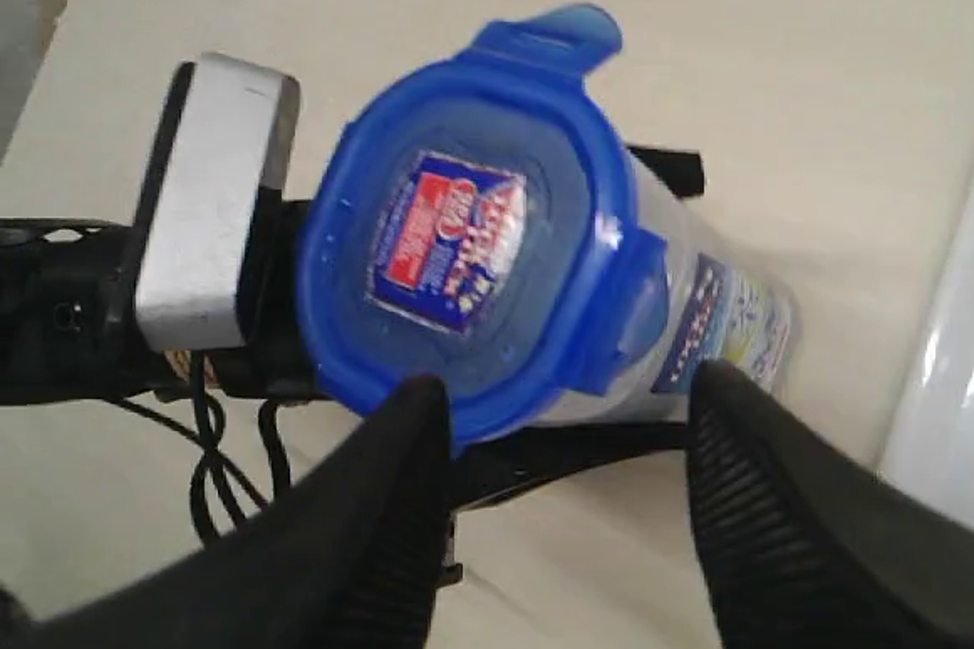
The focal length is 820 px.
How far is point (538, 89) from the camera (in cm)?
15.8
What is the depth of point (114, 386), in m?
0.224
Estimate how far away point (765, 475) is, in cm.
8.4
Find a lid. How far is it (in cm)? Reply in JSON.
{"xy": [475, 244], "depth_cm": 15.6}
